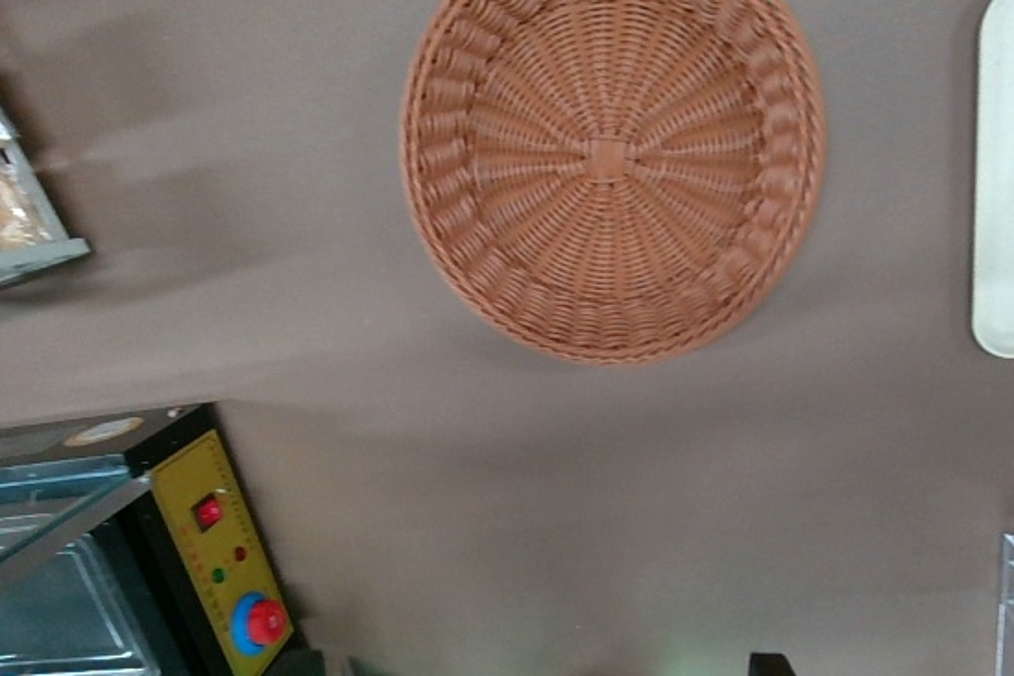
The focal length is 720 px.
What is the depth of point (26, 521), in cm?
51.8
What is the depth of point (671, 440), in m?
0.631
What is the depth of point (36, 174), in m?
0.597
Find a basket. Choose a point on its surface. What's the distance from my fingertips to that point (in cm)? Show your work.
Where the fingertips would meet: at (542, 663), depth ~ 16.3 cm
Basket: at (614, 139), depth ~ 52.7 cm
Forward = object depth - fingertip depth = 52.7 - 16.3 = 36.4 cm
Right of the fingertips ~ 2.5 cm
Down from the fingertips ~ -27.0 cm
Total distance = sqrt(forward**2 + right**2 + down**2) = sqrt(36.4**2 + 2.5**2 + (-27.0)**2) = 45.4 cm
